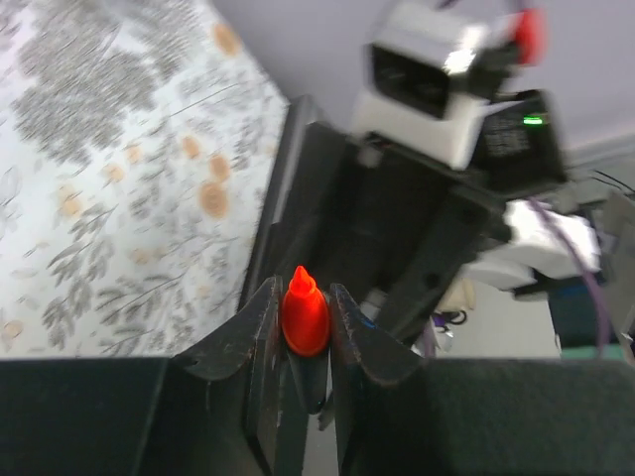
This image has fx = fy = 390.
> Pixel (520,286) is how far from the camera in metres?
0.492 metres
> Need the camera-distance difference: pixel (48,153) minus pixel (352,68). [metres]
-0.297 metres
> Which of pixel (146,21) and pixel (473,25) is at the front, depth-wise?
pixel (473,25)
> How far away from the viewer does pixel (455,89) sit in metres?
0.158 metres
